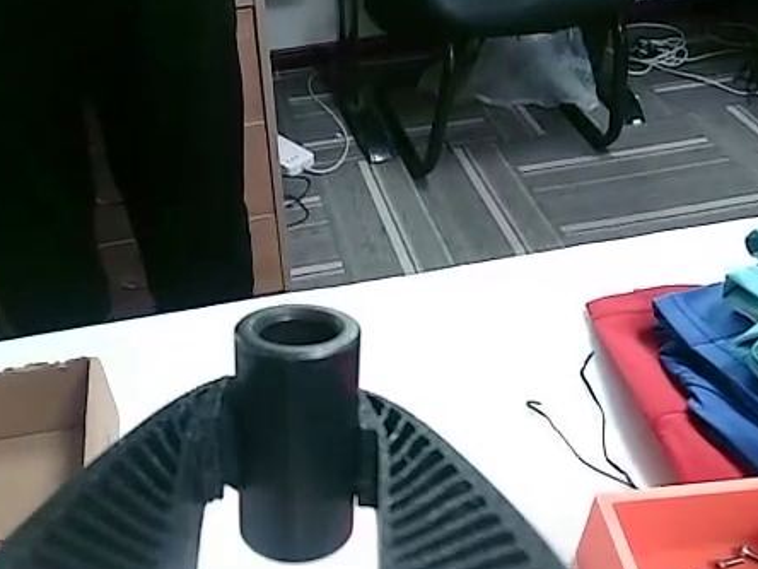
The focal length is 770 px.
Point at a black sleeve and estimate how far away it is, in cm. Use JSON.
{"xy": [297, 378], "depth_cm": 12.6}
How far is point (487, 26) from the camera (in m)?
1.413
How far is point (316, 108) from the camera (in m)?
1.869
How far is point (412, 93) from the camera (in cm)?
188.6
